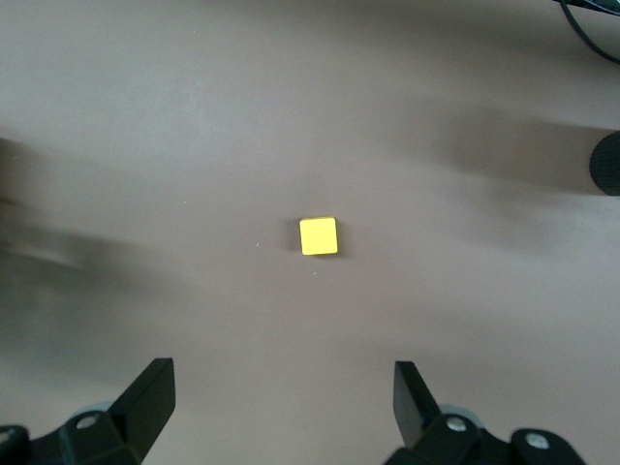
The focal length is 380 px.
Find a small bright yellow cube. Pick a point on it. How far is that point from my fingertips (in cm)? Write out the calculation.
Where the fingertips would meet: pixel (287, 370), depth ~ 16.4 cm
Small bright yellow cube: pixel (320, 239), depth ~ 52.9 cm
Forward = object depth - fingertip depth = 52.9 - 16.4 = 36.5 cm
Right of the fingertips ~ 2.2 cm
Down from the fingertips ~ -5.2 cm
Total distance = sqrt(forward**2 + right**2 + down**2) = sqrt(36.5**2 + 2.2**2 + (-5.2)**2) = 36.9 cm
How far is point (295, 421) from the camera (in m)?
0.608
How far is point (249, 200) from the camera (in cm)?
57.5
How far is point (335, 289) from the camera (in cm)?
58.2
